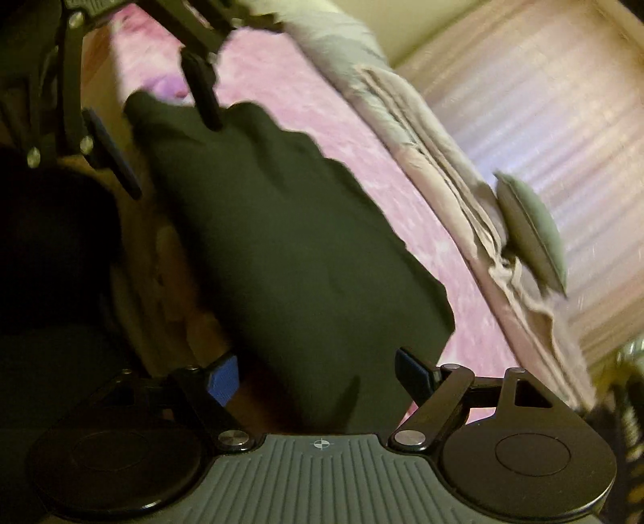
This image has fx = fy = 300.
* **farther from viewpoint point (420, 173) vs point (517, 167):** point (517, 167)
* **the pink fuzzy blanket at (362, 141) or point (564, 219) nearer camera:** the pink fuzzy blanket at (362, 141)
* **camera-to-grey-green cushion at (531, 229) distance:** 66 centimetres
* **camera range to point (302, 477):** 4 centimetres
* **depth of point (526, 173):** 151 centimetres
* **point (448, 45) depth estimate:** 149 centimetres
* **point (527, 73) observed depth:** 126 centimetres
